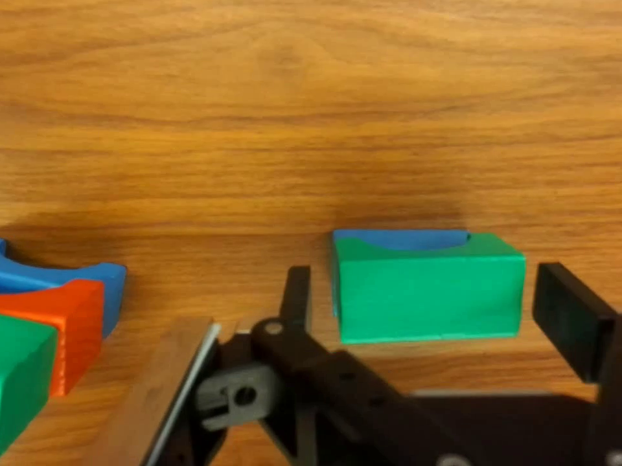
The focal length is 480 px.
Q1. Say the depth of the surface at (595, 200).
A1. About 0.189 metres

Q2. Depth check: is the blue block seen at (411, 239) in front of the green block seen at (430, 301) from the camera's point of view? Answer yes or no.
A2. No

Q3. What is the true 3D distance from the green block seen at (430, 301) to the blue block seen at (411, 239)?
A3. About 0.034 metres

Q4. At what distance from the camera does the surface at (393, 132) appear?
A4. About 0.185 metres

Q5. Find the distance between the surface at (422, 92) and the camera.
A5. About 0.181 metres

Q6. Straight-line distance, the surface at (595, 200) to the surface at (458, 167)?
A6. About 0.060 metres

